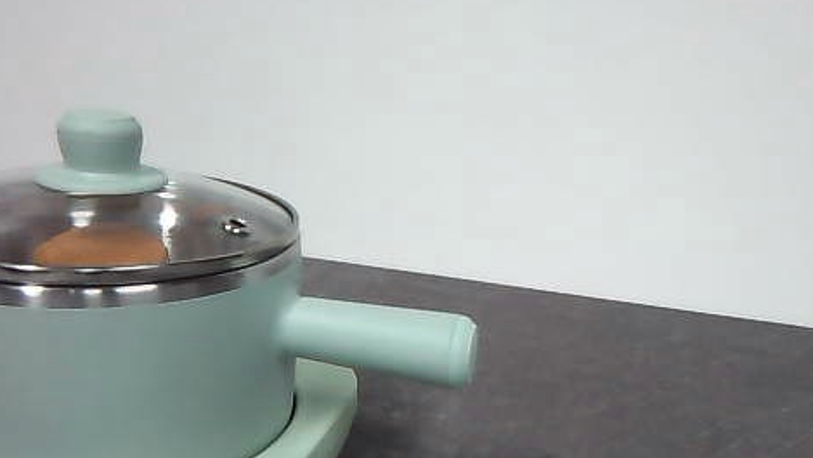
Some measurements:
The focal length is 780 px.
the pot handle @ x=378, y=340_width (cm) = 3
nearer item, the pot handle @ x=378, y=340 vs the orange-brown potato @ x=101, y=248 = orange-brown potato
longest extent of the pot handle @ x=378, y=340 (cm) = 8
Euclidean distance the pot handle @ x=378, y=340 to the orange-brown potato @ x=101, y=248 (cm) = 11
